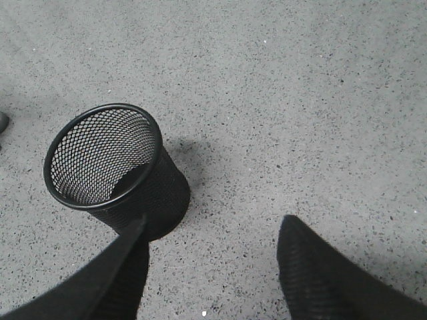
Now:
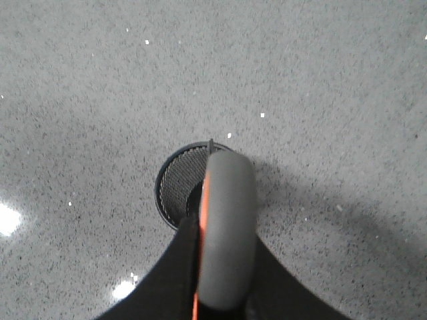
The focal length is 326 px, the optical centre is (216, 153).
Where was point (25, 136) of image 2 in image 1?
out of view
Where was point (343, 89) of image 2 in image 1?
[262, 56]
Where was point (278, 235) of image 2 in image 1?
[219, 212]
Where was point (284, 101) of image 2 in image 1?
[205, 79]
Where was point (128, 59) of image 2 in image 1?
[34, 74]
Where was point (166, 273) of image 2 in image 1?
on the gripper
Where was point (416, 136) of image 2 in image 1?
[342, 81]
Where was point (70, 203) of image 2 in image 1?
out of view
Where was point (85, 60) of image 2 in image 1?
out of view
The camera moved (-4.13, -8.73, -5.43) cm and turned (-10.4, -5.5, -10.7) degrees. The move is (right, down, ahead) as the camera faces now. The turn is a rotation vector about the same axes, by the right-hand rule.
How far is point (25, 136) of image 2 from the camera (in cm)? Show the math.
Same point in image 1: out of view, so can't triangulate
Depth ≈ 47.8 cm
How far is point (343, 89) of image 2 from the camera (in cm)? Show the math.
Same point in image 1: (262, 56)
Lens distortion: small
With the camera's turn undone = (262, 56) rotated by (10.4, 5.5, 10.7) degrees = (324, -1)
Parallax in y = -1 - 89 = -90 px
Pixels from centre = -1 - 153 = -154 px
Depth = (focal length · move down - pixels from centre · move ahead) / parallax = (326 · (-8.73) - (-154) · (-5.43)) / (-90) = (-2845.98 - 836.22) / (-90) = -3682.2 / (-90) = 40.9 cm
